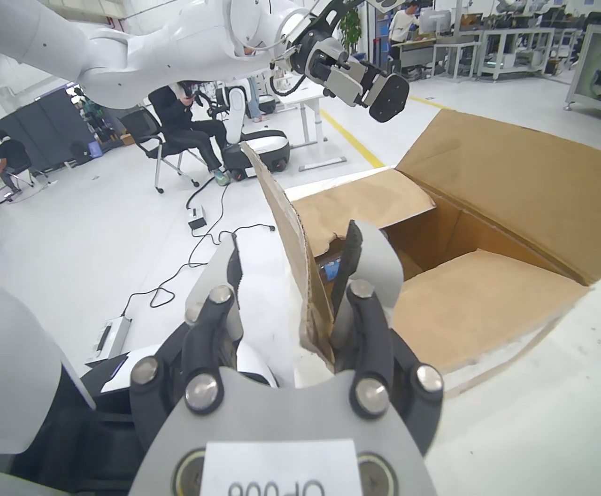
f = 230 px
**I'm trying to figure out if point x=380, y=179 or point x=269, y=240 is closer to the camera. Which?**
In this photo, of point x=380, y=179 and point x=269, y=240, the one closer to the camera is point x=380, y=179.

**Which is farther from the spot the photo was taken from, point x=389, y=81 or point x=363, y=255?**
Of point x=389, y=81 and point x=363, y=255, the more distant from the viewpoint is point x=389, y=81.

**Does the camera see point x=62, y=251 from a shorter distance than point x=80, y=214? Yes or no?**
Yes

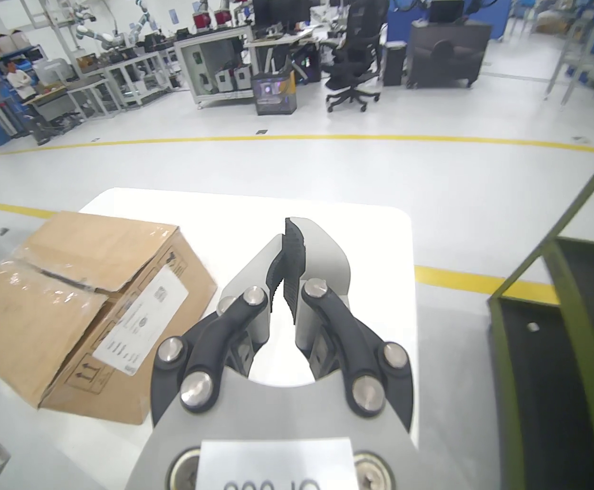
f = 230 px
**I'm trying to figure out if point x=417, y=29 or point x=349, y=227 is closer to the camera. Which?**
In this photo, of point x=417, y=29 and point x=349, y=227, the one closer to the camera is point x=349, y=227.

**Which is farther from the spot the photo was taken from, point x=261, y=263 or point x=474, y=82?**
Of point x=261, y=263 and point x=474, y=82, the more distant from the viewpoint is point x=474, y=82.

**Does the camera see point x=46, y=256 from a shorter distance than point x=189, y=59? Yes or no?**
Yes

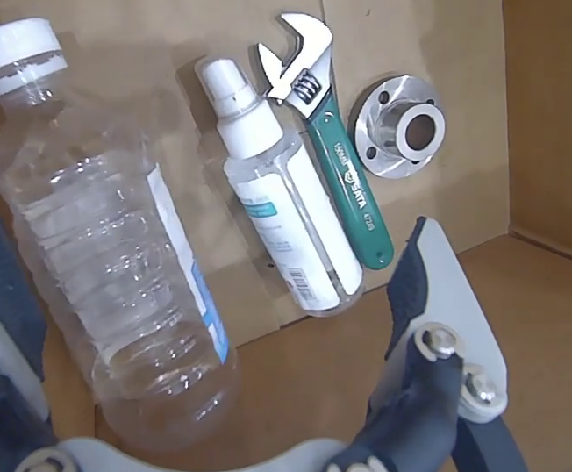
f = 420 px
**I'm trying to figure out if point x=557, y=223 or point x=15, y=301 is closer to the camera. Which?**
In this photo, of point x=557, y=223 and point x=15, y=301, the one closer to the camera is point x=15, y=301.

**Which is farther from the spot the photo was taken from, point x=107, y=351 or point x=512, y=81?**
Of point x=107, y=351 and point x=512, y=81, the more distant from the viewpoint is point x=512, y=81.

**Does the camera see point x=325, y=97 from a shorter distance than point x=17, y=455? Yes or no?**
No

